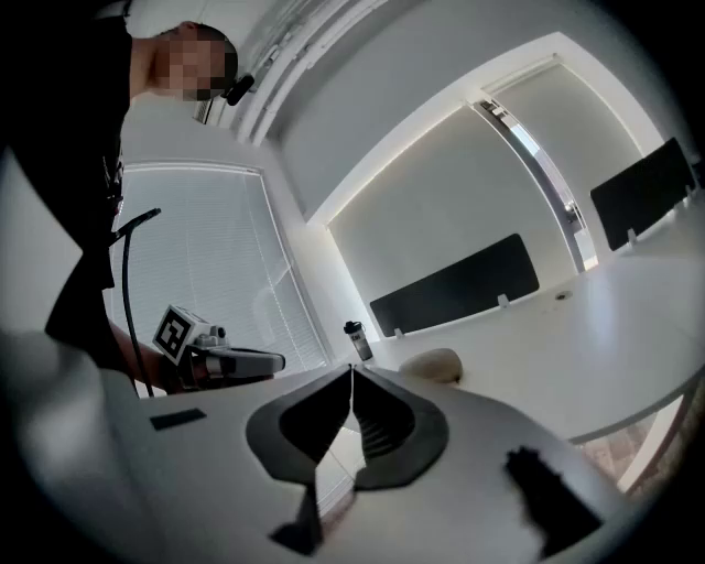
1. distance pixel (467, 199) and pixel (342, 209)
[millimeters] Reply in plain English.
Best guess: 843 mm.
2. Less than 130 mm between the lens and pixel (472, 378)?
no
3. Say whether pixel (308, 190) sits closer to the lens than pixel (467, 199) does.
no
